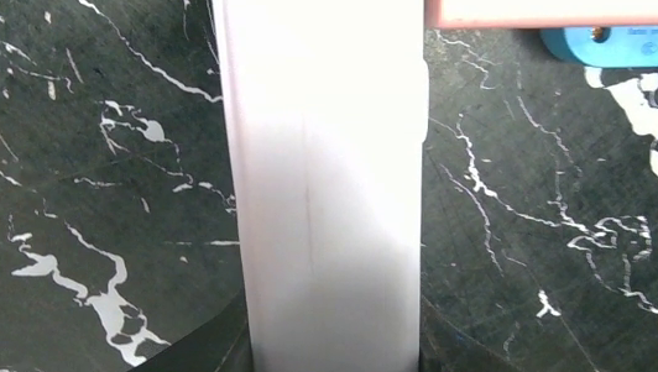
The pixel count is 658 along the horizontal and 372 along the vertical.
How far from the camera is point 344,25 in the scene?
79 mm

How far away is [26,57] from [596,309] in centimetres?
22.5

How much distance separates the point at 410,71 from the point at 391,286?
35mm

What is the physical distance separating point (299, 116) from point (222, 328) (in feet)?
0.15

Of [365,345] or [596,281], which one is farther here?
[596,281]

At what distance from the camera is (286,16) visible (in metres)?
0.08

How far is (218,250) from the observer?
17.8 cm

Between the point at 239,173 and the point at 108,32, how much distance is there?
0.299 ft

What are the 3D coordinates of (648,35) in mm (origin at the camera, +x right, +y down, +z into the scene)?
(88, -42, 147)

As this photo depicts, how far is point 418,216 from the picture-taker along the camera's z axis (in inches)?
3.48

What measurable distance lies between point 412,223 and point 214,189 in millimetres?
97

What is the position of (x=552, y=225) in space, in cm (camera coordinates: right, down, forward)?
(8.5, 1.5, 20.0)

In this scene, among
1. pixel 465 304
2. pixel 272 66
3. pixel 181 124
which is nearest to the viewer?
pixel 272 66

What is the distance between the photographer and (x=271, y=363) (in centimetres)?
9.2

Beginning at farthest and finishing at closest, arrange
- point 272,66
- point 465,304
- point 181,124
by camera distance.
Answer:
1. point 465,304
2. point 181,124
3. point 272,66

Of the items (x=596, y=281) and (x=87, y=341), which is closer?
(x=87, y=341)

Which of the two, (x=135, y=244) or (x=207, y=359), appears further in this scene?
(x=135, y=244)

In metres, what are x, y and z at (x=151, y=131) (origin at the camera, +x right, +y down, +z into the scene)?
(-0.052, -0.016, 0.162)

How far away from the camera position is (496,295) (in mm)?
206

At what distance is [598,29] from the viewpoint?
0.490ft

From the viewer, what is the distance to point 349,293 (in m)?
0.09

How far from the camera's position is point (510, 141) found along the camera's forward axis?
7.29 inches
